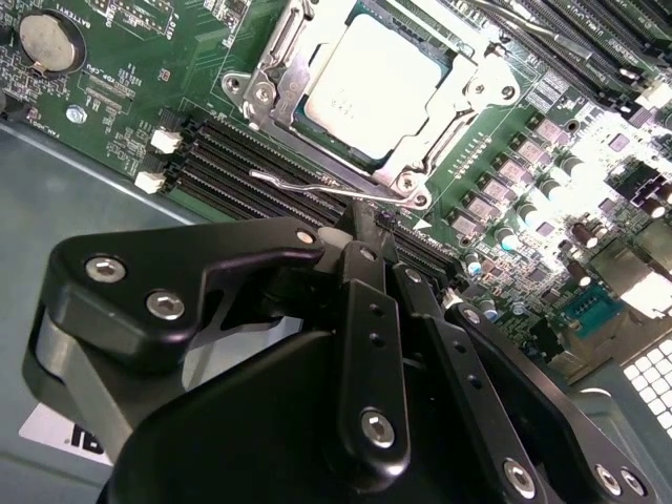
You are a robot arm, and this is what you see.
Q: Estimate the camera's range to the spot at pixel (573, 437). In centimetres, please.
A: 8.5 cm
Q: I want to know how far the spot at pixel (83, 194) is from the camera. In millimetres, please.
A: 170 mm
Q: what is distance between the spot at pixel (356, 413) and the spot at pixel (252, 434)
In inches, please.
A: 0.6 in
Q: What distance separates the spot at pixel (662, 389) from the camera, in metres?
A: 0.172 m
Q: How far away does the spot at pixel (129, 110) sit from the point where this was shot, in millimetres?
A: 173 mm
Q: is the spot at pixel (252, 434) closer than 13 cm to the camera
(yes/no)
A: yes
